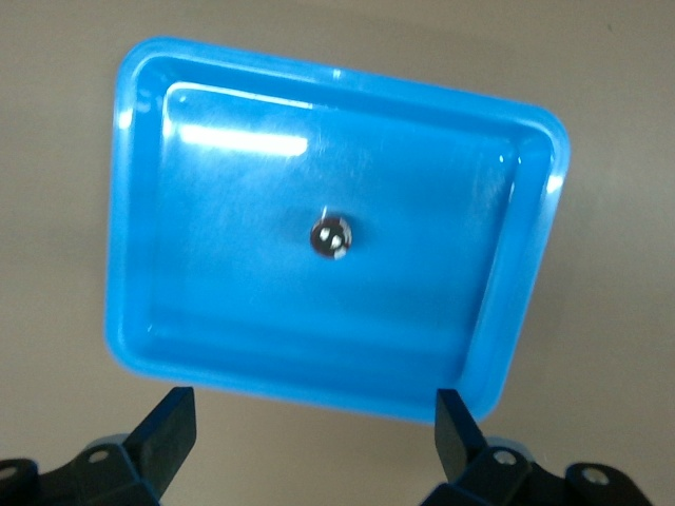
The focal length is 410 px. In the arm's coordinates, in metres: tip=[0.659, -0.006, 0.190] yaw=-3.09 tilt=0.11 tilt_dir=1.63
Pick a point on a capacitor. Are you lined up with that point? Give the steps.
Capacitor: pixel (330, 235)
Going straight down, the gripper lands at: (328, 286)
Gap right in the image ≈ 0.005 m
Gap up in the image ≈ 0.052 m
Image right, in the arm's axes = (cos(yaw), sin(yaw)) = (cos(-3.09), sin(-3.09)) = (-0.999, -0.052)
Image up, in the arm's axes = (-sin(yaw), cos(yaw)) = (0.052, -0.999)
Move = gap right × image right + gap up × image up = 0.005 × (-0.999, -0.052) + 0.052 × (0.052, -0.999) = (-0.002, -0.052) m
New position = tip + move = (0.659, -0.006) + (-0.002, -0.052) = (0.657, -0.058) m
Distance to move = √((-0.002)² + (-0.052)²) = 0.052 m
Lined up (within 0.02 m)? 0.052 ≥ 0.02, so no
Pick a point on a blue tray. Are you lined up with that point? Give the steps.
Blue tray: pixel (497, 348)
Going straight down, the gripper lands at: (328, 286)
Gap right in the image ≈ 0.140 m
Gap up in the image ≈ -0.049 m
Image right, in the arm's axes = (cos(yaw), sin(yaw)) = (cos(-3.09), sin(-3.09)) = (-0.999, -0.052)
Image up, in the arm's axes = (-sin(yaw), cos(yaw)) = (0.052, -0.999)
Move = gap right × image right + gap up × image up = 0.140 × (-0.999, -0.052) + (-0.049) × (0.052, -0.999) = (-0.142, 0.042) m
New position = tip + move = (0.659, -0.006) + (-0.142, 0.042) = (0.517, 0.036) m
Distance to move = √((-0.142)² + 0.042²) = 0.148 m
Lined up (within 0.02 m)? 0.148 ≥ 0.02, so no
